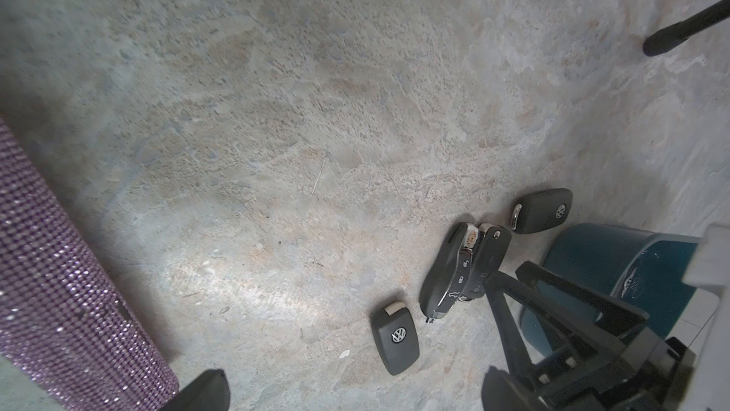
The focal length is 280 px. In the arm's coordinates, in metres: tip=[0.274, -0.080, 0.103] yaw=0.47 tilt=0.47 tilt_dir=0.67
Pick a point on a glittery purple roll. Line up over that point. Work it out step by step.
Glittery purple roll: pixel (51, 312)
Going straight down, the gripper lands at: (290, 257)
Offset right in the image ≈ -0.093 m
Offset up in the image ≈ 0.017 m, after correcting for the viewing angle (in raw pixels, the point is below the landing spot)
Image right, in the arm's axes = (cos(yaw), sin(yaw)) = (cos(0.47), sin(0.47)) = (0.892, 0.453)
Image up, in the arm's axes = (-sin(yaw), cos(yaw)) = (-0.453, 0.892)
Move = offset right × image right + offset up × image up = -0.093 × (0.892, 0.453) + 0.017 × (-0.453, 0.892) = (-0.091, -0.027) m
New position = tip + move = (0.274, -0.080) + (-0.091, -0.027) = (0.183, -0.107) m
Length of the move = √((-0.091)² + (-0.027)²) = 0.095 m
Already lined up (within 0.02 m)? 0.095 ≥ 0.02, so no
